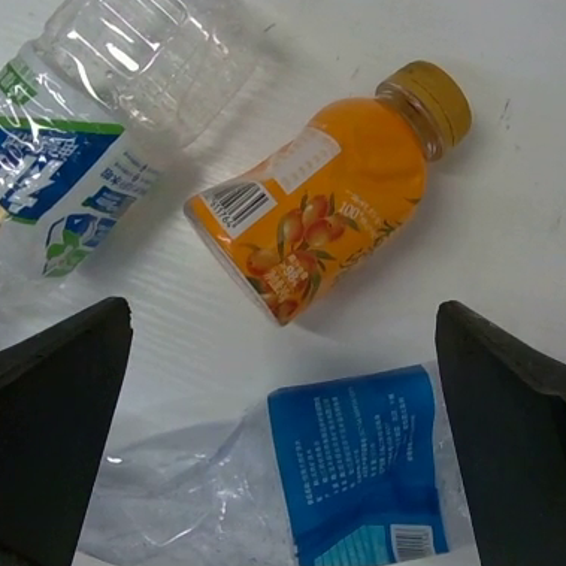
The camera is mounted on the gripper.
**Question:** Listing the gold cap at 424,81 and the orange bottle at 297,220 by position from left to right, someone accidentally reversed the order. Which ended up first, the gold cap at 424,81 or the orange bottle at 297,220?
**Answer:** the gold cap

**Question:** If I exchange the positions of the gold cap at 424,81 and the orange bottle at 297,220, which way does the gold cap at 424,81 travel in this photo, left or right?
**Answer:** left

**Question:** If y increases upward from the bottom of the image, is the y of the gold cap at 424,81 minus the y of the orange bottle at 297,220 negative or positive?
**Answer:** positive

